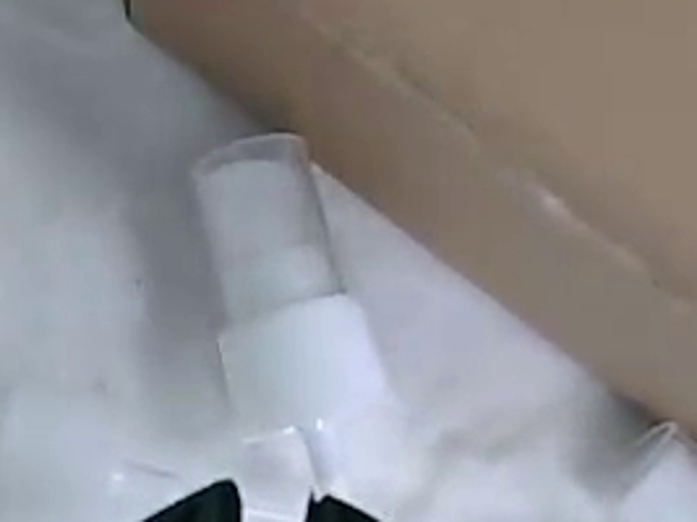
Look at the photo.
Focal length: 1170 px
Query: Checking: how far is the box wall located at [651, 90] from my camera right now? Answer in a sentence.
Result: From the lens, the box wall located at [651, 90] is about 8.6 inches away.
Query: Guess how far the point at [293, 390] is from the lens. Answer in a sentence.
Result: In camera coordinates, the point at [293, 390] has a depth of 7.3 inches.
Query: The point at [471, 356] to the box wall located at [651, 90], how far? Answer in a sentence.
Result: The distance of the point at [471, 356] from the box wall located at [651, 90] is about 2.4 inches.
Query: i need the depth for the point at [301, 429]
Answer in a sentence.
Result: The picture puts the point at [301, 429] at a depth of 7.4 inches.
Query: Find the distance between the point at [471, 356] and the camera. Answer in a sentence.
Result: The camera sees the point at [471, 356] at a depth of 7.8 inches.
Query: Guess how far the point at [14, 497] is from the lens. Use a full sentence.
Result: The distance between the camera and the point at [14, 497] comes out to 7.1 inches.
